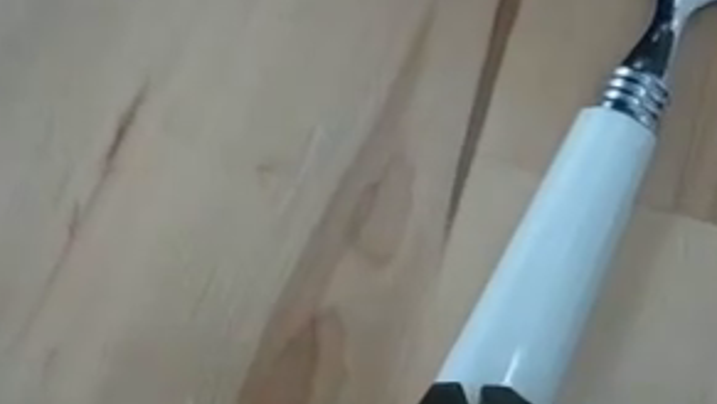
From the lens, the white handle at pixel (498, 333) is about 11.1 cm away.
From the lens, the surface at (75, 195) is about 13.0 cm away.
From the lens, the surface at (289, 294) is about 12.3 cm away.
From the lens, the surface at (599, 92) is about 13.4 cm away.
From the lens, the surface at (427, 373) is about 11.8 cm away.
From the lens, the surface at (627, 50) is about 13.6 cm away.
